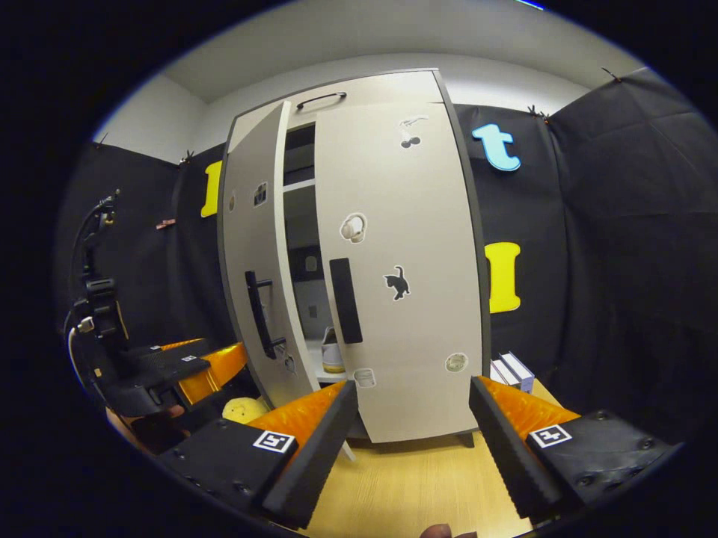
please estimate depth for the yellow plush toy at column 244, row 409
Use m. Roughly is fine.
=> ~0.65 meters
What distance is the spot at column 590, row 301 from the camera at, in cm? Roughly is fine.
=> ~60 centimeters
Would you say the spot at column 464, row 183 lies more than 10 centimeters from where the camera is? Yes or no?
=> yes
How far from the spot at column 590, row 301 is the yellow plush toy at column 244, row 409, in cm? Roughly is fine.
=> ~139 centimeters
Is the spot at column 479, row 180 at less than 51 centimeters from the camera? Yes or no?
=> no
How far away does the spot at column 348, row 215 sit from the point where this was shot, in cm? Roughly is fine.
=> ~38 centimeters
